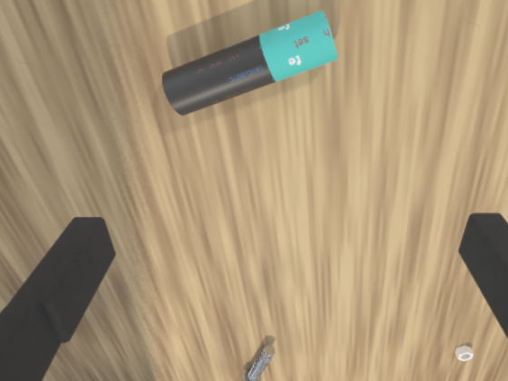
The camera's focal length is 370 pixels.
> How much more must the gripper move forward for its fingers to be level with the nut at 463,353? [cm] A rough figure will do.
8 centimetres
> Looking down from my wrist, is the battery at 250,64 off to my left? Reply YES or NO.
YES
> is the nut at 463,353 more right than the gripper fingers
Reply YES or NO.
YES
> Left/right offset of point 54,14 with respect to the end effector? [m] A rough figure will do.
left 0.09 metres
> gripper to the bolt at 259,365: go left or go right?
left
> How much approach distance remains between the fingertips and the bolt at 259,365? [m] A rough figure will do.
0.07 metres
